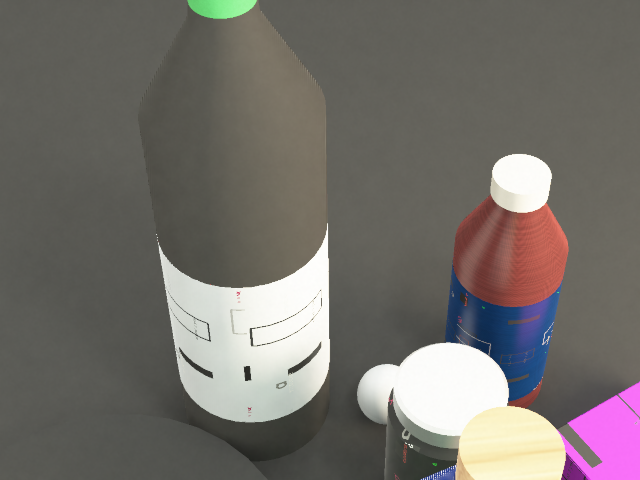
**Question:** Guess how far the jar at (x=437, y=407) is from the lens.
**Answer:** approximately 23.2 in

**Question:** Could you estimate how far the bottle at (x=509, y=275) is from the camera?
**Answer:** approximately 24.9 in

**Question:** Is the spot at pixel (x=585, y=424) further back in the scene than the spot at pixel (x=451, y=455)? Yes or no?
**Answer:** yes

**Question:** Could you estimate how far the spot at pixel (x=207, y=350) is from the camera?
**Answer:** approximately 25.0 in

**Question:** How far does the camera sit from the spot at pixel (x=621, y=463)?
**Answer:** approximately 26.2 in

**Question:** distance from camera to the spot at pixel (x=420, y=363)?
**Answer:** approximately 23.9 in

**Question:** How far apart, point to point, are the bottle at (x=509, y=275) and the jar at (x=437, y=407)?
**Answer:** approximately 3.5 in

**Question:** The spot at pixel (x=211, y=331) from the spot at pixel (x=621, y=463), distance?
**Answer:** approximately 9.5 in

